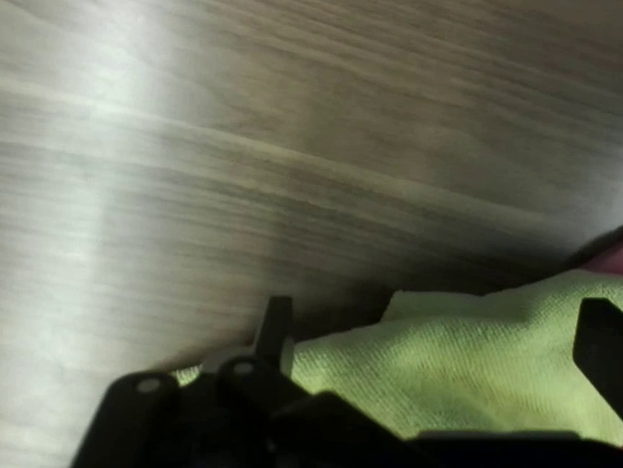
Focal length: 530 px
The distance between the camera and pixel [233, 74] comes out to 8.3 in.
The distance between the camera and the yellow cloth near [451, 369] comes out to 7.5 in.
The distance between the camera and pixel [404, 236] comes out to 9.0 in.
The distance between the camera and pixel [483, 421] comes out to 7.4 in.
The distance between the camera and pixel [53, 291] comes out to 8.5 in.
